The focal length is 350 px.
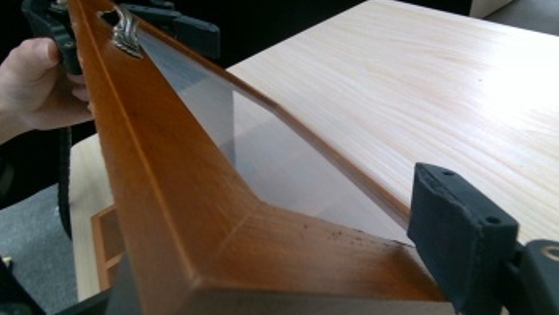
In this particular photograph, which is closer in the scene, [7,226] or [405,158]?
[405,158]

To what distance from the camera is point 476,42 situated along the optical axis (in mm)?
453

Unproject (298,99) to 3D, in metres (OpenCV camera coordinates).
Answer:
(0.026, -0.077, 0.463)

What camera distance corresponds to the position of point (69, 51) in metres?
0.234

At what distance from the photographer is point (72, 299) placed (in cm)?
119.5

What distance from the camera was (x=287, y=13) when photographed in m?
1.016

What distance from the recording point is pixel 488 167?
0.296 m

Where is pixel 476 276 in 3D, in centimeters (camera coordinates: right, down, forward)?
(4.4, 2.6, 7.3)

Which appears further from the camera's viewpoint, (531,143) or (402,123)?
(402,123)

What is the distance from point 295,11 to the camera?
1018mm

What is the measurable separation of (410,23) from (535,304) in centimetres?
56.8

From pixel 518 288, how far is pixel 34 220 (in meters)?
1.902

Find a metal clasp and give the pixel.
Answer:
(126, 31)

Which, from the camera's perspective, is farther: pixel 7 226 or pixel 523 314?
pixel 7 226

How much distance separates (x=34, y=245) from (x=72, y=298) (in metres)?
0.404

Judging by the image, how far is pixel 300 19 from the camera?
3.395ft

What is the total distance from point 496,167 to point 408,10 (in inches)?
15.41

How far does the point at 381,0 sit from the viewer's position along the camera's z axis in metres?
0.642
